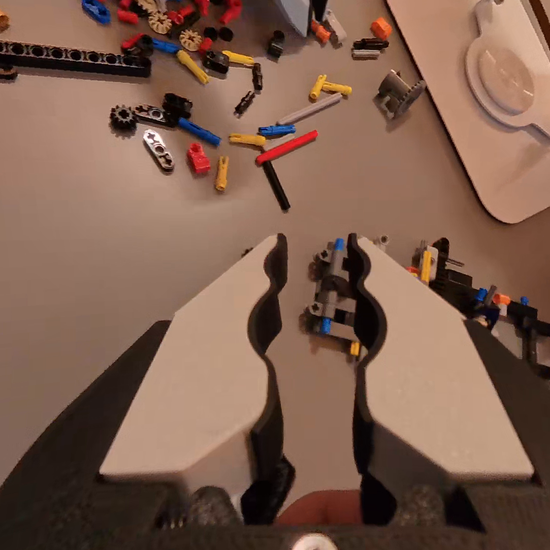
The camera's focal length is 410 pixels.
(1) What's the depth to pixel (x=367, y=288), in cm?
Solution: About 10.2 centimeters from the camera.
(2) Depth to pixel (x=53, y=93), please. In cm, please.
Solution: Pixel (x=53, y=93) sits about 22.1 centimeters away.
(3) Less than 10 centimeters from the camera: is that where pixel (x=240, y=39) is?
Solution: no
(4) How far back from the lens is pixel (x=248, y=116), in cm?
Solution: Around 25.3 centimeters.
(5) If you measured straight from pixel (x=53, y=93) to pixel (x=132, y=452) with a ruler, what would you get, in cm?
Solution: Straight line: 21.2 centimeters.
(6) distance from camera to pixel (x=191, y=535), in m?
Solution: It's roughly 0.053 meters from the lens.
